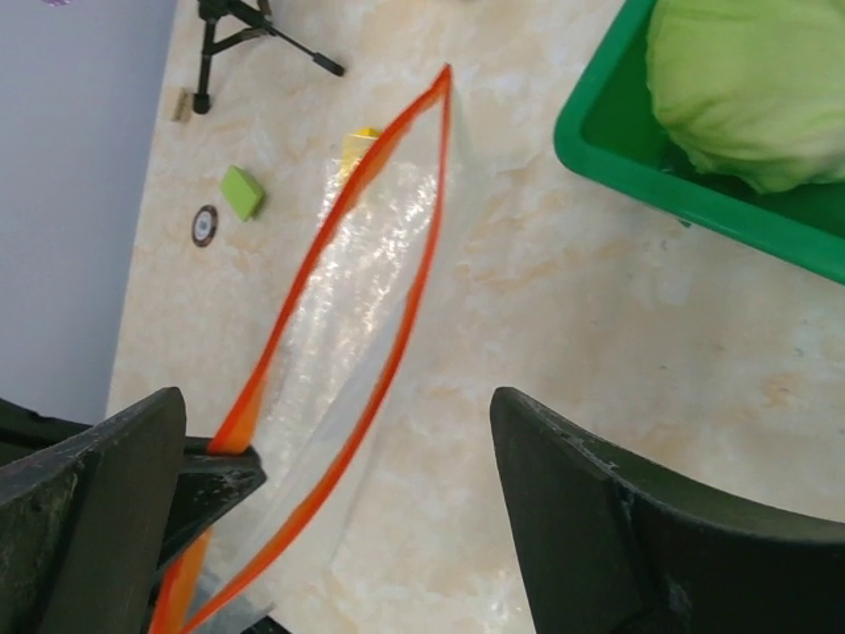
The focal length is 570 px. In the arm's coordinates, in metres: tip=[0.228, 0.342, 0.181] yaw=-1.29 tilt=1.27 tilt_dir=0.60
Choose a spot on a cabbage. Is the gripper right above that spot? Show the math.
Cabbage: at (778, 73)
Spot straight below the gripper: (595, 433)
Gap right in the picture ≈ 0.098 m
Gap up in the picture ≈ 0.091 m
Picture right, in the arm's axes = (cos(yaw), sin(yaw)) = (cos(-1.29), sin(-1.29)) = (0.277, -0.961)
Picture up, in the arm's axes = (-sin(yaw), cos(yaw)) = (0.961, 0.277)
Move = gap right × picture right + gap up × picture up = 0.098 × (0.277, -0.961) + 0.091 × (0.961, 0.277) = (0.115, -0.069) m
Goal = tip + move = (0.228, 0.342) + (0.115, -0.069) = (0.343, 0.273) m
Distance to move = √(0.115² + (-0.069)²) = 0.134 m
Lined up (within 0.02 m)? 0.134 ≥ 0.02, so no
